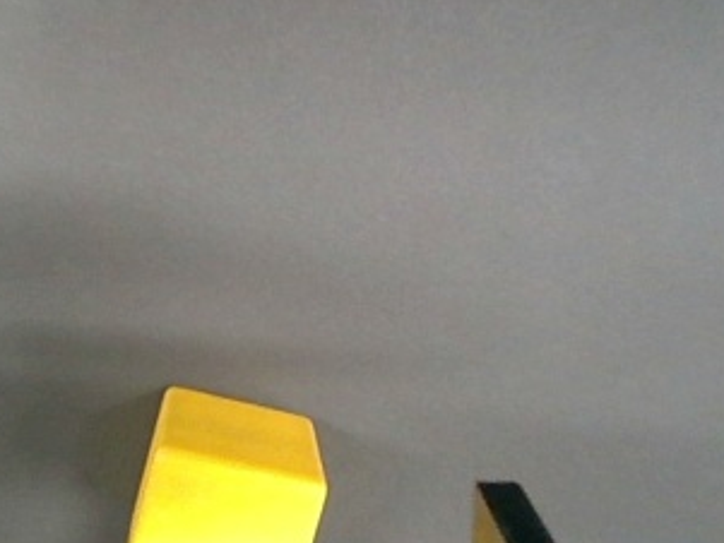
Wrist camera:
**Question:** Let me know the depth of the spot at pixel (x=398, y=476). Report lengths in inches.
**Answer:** 13.0 inches or so.

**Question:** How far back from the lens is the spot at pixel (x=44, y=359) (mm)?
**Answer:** Looks like 299 millimeters.

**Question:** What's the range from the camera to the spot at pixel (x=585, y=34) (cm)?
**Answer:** The camera is 30.4 centimeters from the spot at pixel (x=585, y=34).

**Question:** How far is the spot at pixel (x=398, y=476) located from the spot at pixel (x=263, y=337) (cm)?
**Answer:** Estimated: 6.8 centimeters.

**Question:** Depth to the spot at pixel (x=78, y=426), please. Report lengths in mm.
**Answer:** Looks like 307 millimeters.

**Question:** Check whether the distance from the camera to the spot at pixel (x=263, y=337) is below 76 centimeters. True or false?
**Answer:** True

